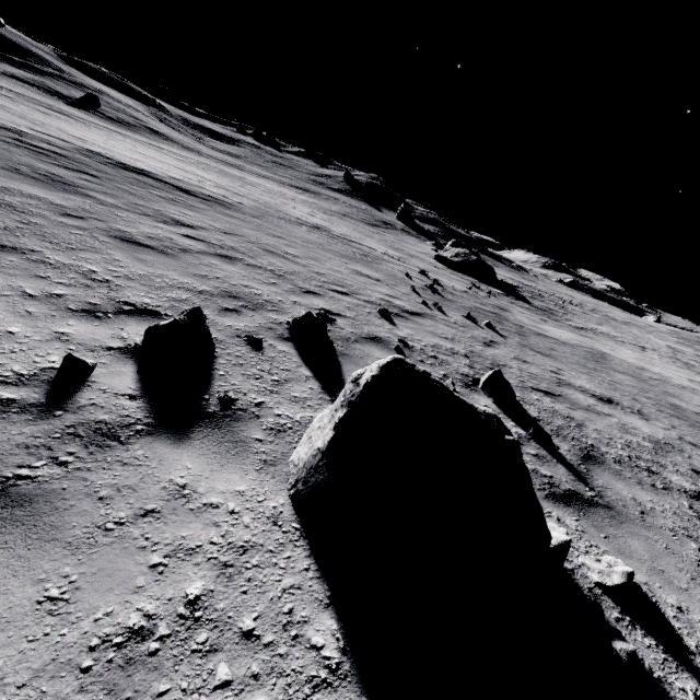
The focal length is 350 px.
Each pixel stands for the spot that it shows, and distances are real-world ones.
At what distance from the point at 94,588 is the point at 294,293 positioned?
20.7 feet

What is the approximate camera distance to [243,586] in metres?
2.04

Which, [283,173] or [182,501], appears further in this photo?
[283,173]

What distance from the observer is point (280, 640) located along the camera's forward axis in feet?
6.15

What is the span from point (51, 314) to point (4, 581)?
2.94 m

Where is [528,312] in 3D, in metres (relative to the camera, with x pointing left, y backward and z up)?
(-11.57, -22.64, 2.44)

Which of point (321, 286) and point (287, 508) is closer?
point (287, 508)

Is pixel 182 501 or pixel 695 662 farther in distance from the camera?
pixel 695 662

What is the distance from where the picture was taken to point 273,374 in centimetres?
433

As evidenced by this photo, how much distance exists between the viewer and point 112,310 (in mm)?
4246

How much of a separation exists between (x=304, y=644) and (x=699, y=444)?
1116cm

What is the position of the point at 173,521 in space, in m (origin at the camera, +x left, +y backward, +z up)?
(1.13, -2.23, -1.09)

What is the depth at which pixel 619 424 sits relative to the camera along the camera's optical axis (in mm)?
7734

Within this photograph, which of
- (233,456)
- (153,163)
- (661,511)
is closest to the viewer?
(233,456)

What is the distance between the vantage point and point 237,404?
3.54m

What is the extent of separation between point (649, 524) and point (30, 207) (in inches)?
428

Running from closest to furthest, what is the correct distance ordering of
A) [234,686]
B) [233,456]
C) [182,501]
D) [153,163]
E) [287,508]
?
[234,686], [182,501], [287,508], [233,456], [153,163]

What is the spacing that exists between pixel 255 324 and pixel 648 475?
6.92m

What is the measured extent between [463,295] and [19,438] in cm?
1697

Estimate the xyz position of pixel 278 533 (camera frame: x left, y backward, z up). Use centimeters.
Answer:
(50, -243, -127)

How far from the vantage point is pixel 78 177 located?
9617 millimetres

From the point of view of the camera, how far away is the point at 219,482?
2619 millimetres

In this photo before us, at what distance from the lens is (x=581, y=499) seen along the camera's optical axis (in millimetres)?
4398
